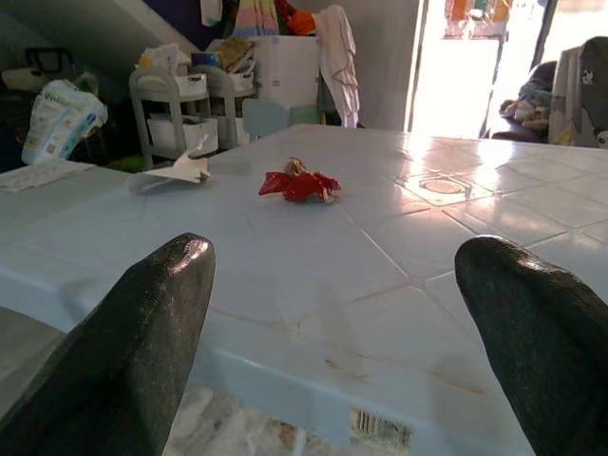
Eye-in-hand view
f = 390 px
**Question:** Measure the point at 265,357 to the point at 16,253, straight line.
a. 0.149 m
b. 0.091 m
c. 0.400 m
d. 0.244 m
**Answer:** d. 0.244 m

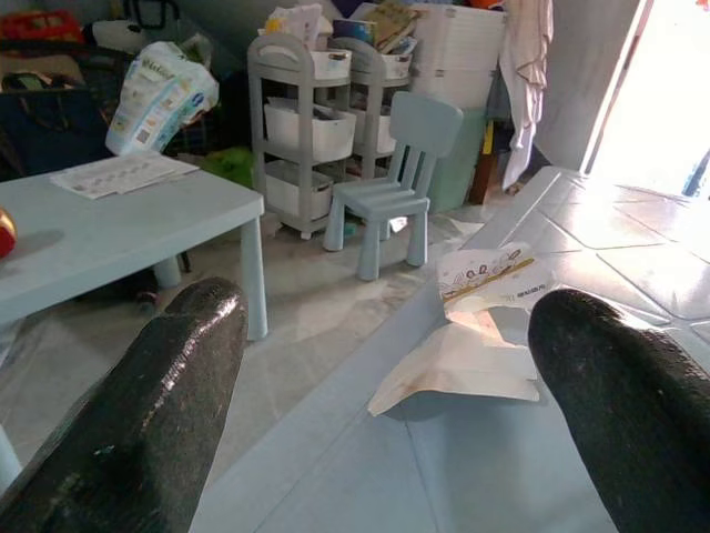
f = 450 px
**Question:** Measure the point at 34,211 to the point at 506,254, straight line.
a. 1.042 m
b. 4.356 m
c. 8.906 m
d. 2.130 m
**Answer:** a. 1.042 m

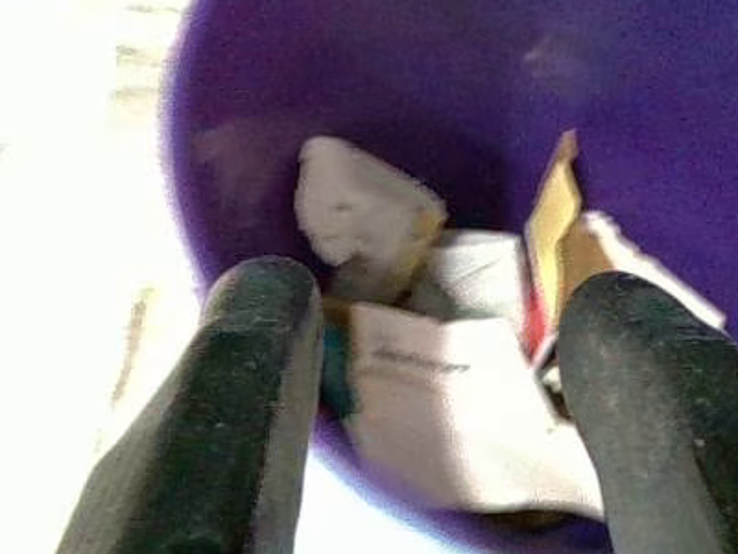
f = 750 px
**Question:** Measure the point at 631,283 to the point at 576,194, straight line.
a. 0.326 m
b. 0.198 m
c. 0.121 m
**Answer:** a. 0.326 m

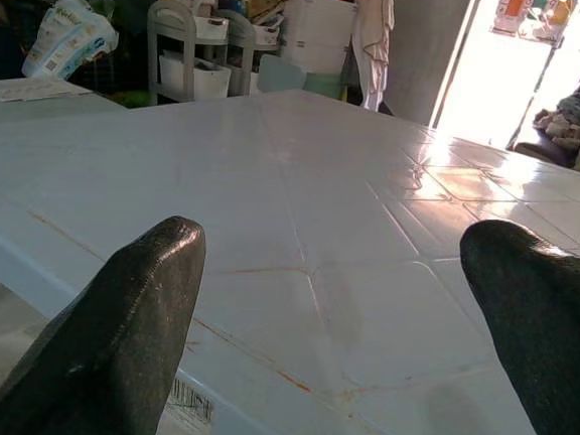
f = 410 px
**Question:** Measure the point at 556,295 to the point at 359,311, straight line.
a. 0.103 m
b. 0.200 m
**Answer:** b. 0.200 m

